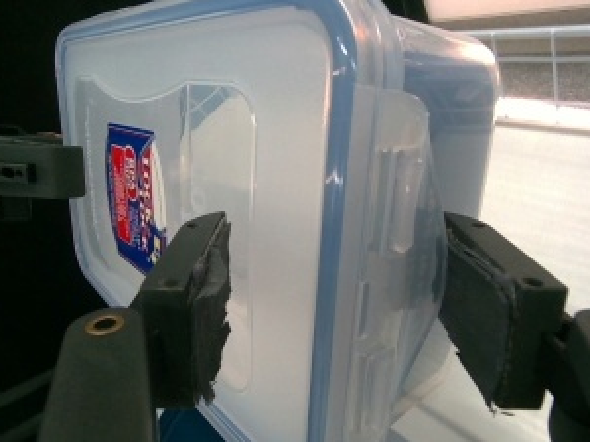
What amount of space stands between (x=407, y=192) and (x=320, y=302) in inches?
1.08

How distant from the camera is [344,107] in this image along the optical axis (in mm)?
75

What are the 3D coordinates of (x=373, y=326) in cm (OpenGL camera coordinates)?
(1.6, -2.2, -8.8)

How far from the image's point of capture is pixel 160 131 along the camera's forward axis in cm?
17.0

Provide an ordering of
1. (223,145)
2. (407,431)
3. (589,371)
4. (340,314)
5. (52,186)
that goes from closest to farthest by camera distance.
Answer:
(589,371) < (340,314) < (223,145) < (52,186) < (407,431)

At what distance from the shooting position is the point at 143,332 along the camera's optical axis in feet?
0.211

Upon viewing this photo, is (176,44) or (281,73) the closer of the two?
(281,73)

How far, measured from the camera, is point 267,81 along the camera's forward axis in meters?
0.092

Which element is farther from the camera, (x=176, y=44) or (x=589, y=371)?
(x=176, y=44)

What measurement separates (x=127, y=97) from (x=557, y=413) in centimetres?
18.7

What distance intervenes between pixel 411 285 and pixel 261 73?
0.056 metres

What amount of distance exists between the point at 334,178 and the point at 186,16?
0.264 ft

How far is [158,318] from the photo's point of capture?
70 millimetres

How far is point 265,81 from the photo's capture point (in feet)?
0.304

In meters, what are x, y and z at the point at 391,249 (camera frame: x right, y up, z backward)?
(0.019, -0.006, -0.085)

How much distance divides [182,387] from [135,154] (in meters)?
0.140

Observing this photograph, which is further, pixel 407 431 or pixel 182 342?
pixel 407 431

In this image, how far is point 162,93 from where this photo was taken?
16.4 cm

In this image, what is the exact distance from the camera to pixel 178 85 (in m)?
0.149

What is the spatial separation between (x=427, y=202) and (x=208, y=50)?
7.4 cm

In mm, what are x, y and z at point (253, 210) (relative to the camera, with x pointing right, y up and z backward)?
(-10, 3, -107)

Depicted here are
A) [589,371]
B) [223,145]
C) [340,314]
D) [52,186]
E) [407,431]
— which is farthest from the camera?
[407,431]

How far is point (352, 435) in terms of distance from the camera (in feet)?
0.300
